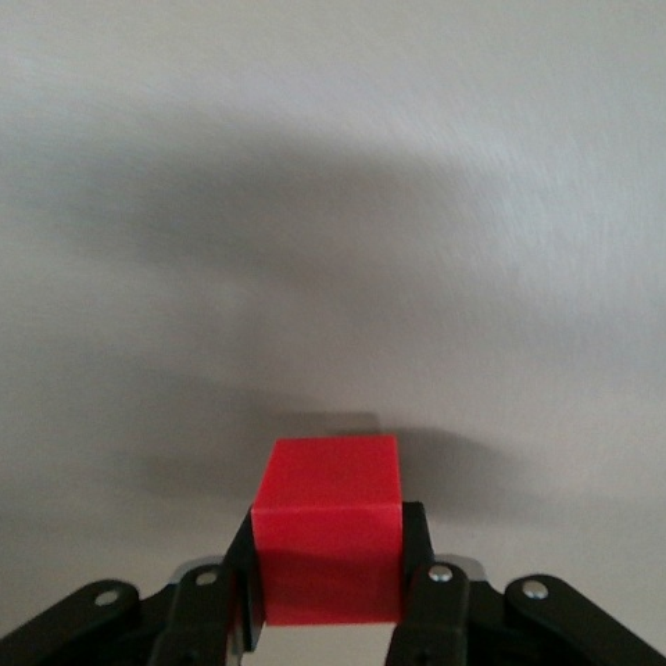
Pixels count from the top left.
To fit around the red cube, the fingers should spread 3.5 cm.
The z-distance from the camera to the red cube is 12.1 cm.
